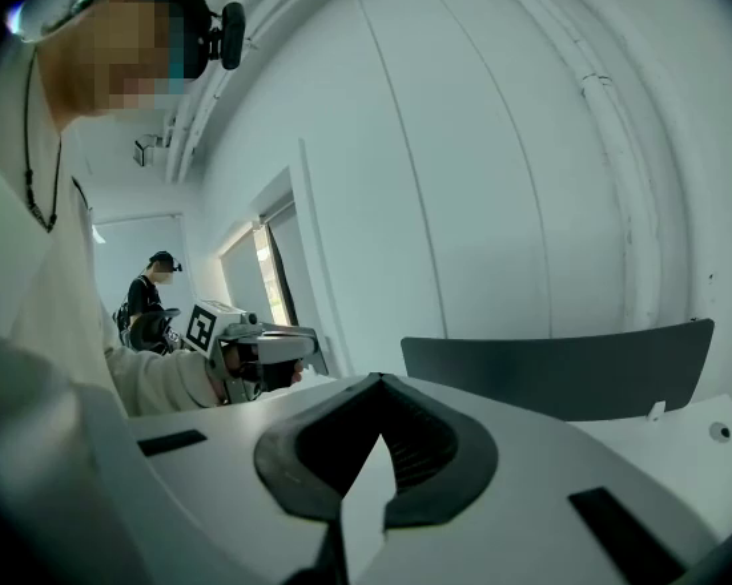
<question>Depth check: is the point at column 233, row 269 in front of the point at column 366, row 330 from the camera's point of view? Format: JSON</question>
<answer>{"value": false}</answer>
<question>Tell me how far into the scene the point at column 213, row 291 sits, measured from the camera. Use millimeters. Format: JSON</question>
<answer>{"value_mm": 2225}</answer>
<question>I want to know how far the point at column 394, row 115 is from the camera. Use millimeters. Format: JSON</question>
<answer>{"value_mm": 505}</answer>
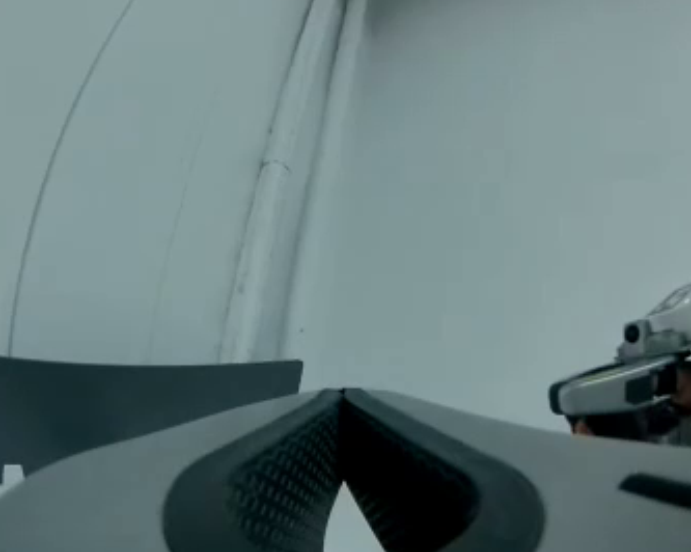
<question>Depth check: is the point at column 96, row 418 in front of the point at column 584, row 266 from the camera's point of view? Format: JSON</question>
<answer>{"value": true}</answer>
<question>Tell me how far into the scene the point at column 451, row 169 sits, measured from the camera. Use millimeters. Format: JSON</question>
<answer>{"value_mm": 1068}</answer>
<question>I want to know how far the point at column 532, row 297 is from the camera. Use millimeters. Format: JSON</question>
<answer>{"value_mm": 897}</answer>
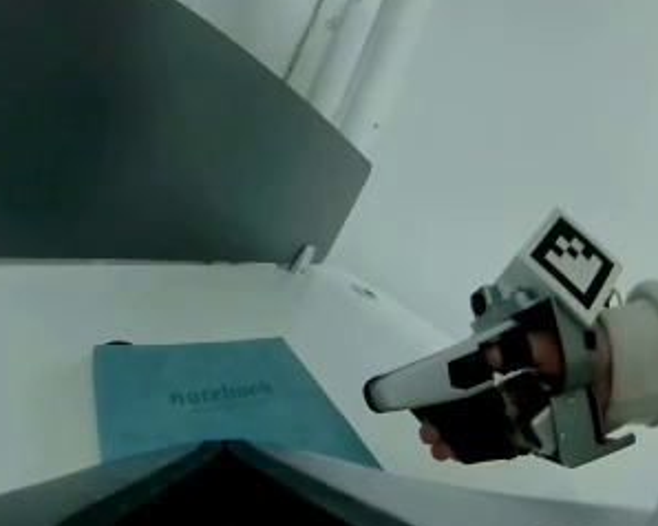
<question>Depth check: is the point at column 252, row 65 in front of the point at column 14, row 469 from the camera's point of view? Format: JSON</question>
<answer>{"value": false}</answer>
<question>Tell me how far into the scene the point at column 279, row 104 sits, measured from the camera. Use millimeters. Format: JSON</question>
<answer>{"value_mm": 391}</answer>
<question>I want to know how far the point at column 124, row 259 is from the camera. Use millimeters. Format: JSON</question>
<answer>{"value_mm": 301}</answer>
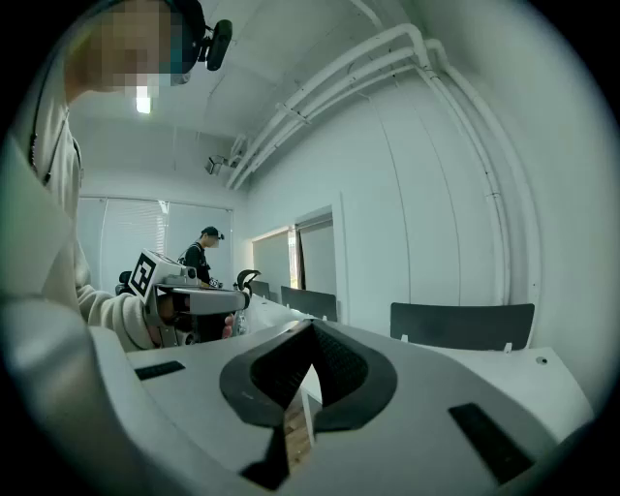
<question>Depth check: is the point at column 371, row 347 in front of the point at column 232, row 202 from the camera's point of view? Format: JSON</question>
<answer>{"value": true}</answer>
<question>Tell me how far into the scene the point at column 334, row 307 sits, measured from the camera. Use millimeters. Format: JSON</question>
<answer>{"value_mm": 1111}</answer>
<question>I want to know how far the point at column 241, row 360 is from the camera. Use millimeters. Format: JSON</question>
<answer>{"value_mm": 50}</answer>
